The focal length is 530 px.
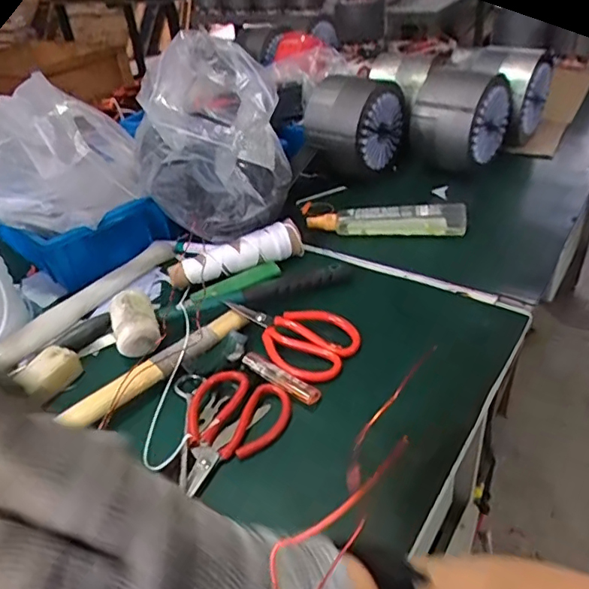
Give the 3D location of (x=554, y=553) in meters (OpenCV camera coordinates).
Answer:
(0.549, 0.546, 1.127)

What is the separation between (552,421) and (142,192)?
1.283 metres

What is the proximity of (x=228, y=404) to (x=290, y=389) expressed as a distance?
0.199 ft

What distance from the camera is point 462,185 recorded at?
80.5cm

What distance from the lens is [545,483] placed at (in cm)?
131.9

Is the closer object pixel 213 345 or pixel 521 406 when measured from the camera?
pixel 213 345

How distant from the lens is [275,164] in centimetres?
69.5

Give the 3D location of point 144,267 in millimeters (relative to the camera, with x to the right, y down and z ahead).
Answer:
(-201, -36, 716)

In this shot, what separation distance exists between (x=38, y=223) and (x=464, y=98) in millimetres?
624

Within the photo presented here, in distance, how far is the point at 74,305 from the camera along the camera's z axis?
0.653m

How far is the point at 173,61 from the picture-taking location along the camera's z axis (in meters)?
0.618

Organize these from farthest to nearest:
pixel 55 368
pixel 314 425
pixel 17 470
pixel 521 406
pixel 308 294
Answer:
pixel 521 406
pixel 308 294
pixel 55 368
pixel 314 425
pixel 17 470

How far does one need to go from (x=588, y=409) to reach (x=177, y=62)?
140.8cm

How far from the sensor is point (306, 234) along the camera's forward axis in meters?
0.734

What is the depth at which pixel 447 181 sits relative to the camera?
827mm

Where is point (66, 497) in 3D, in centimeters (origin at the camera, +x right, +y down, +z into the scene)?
(-6.4, 5.7, 15.1)

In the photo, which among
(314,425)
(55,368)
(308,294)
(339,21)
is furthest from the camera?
(339,21)

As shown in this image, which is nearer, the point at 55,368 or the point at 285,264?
the point at 55,368

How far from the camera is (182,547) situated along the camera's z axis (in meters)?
0.159

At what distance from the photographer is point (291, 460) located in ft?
1.529

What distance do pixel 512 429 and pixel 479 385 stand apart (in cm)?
99.2

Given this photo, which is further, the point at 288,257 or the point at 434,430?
the point at 288,257

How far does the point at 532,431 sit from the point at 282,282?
3.558 ft
